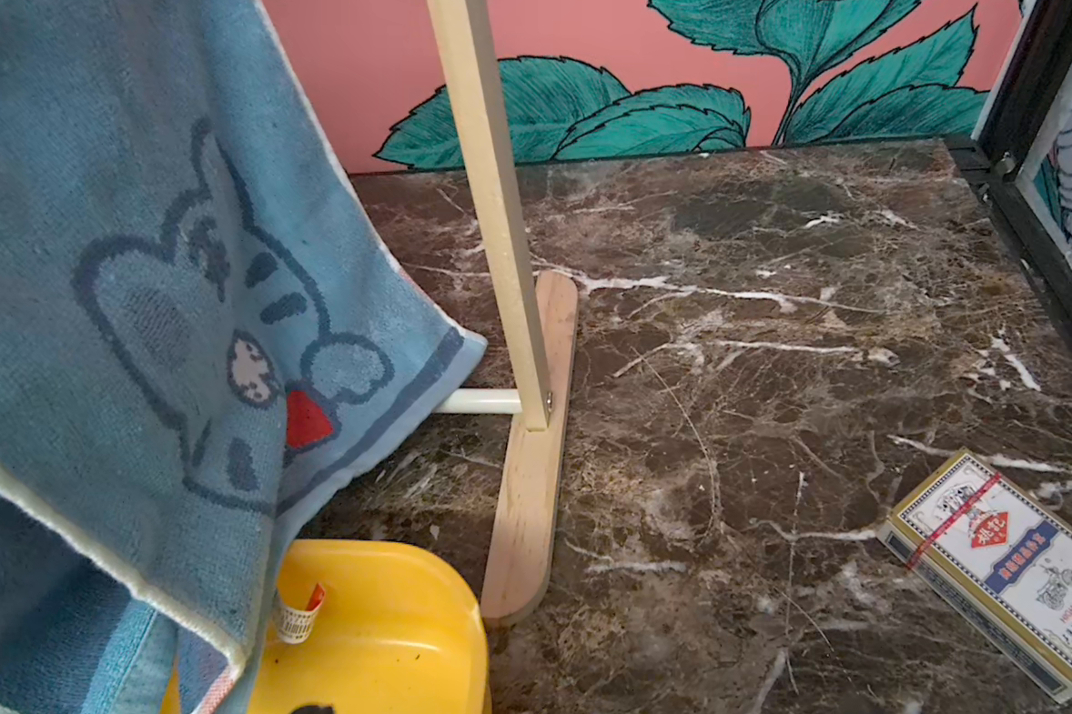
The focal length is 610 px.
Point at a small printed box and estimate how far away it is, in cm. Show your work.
Position in the image: (1052, 601)
Edges: (970, 620), (1055, 517)
Size in the image = √((1055 - 970)² + (620 - 517)²) = 134 px
Real size ≈ 5.9 cm
Depth = focal length × real size / size in the image = 610 × 5.9 / 134 = 26.9 cm
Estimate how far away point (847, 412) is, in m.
0.337
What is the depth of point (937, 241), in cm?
41.5
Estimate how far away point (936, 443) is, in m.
0.321
